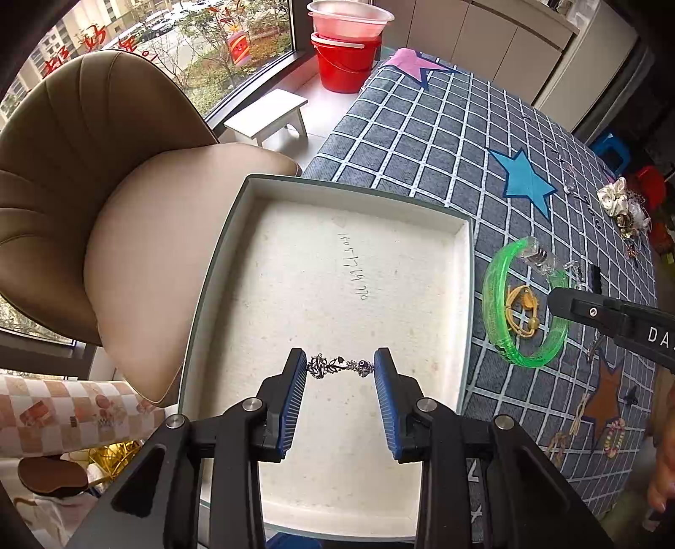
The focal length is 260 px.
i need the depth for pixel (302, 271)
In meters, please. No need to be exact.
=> It's about 0.22 m away.
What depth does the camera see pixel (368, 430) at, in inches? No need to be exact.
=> I'd say 7 in.
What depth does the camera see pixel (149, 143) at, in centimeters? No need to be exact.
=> 39 cm from the camera.
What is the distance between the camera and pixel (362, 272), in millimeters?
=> Roughly 223 mm.
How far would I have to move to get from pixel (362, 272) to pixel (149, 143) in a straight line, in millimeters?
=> About 552 mm, straight-line.
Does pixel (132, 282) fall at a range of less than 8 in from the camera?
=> No.
